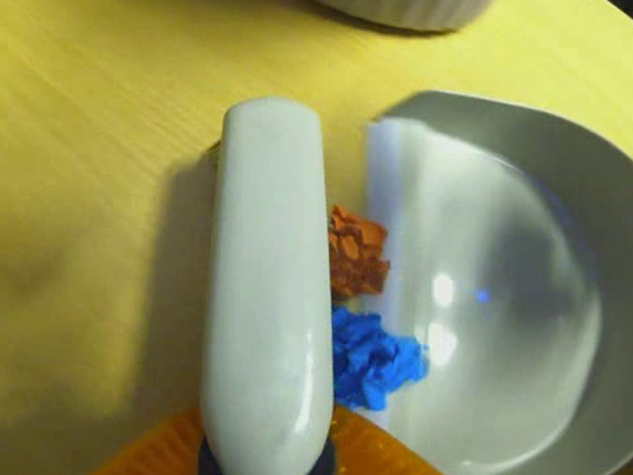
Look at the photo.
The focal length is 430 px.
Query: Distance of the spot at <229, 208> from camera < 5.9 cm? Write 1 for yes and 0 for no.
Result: 0
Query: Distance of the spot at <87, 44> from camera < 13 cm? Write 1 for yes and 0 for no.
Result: 0
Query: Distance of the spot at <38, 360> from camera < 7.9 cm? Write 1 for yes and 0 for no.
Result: 0
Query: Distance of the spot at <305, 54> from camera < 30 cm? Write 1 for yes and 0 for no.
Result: 1
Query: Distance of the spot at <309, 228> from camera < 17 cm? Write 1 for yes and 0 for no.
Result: 1
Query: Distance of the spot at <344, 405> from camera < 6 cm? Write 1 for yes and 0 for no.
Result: 0
